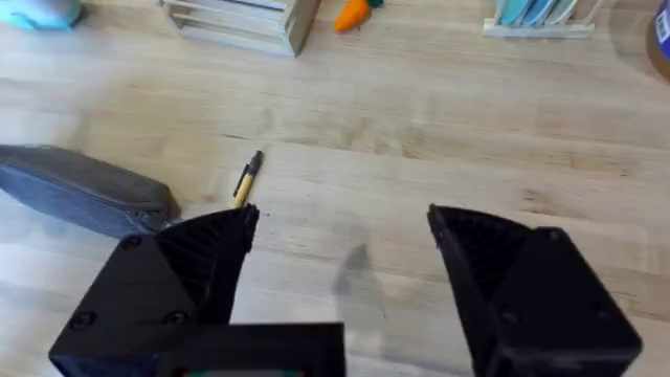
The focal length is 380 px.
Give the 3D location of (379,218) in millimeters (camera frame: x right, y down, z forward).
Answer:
(47, 41, 446)

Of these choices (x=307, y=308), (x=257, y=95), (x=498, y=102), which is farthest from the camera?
(x=257, y=95)

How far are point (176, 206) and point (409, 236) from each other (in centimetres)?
29.0

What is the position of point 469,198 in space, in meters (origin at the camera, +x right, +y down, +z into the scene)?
(0.149, 0.017, 0.439)

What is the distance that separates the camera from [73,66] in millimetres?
563

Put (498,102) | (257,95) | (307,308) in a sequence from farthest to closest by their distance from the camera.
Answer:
1. (257,95)
2. (498,102)
3. (307,308)

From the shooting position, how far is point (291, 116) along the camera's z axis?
0.496m

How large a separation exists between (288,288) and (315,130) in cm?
19.6

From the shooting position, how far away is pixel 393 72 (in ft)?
1.630

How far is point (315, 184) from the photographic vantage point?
0.467 metres

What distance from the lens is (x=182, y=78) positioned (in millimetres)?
533

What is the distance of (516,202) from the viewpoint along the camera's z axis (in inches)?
16.97

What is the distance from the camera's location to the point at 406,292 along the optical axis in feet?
1.376

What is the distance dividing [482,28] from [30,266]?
2.146ft

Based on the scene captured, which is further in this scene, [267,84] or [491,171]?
[267,84]

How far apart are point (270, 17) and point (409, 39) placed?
0.183 m

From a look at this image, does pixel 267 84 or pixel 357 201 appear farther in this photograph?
pixel 267 84

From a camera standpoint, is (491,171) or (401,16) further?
(401,16)

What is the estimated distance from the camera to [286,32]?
0.479 metres

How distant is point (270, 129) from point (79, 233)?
0.278m

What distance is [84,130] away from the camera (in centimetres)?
53.0

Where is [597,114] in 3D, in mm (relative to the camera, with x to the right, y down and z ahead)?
(302, -81, 448)

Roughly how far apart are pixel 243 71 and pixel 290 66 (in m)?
0.066
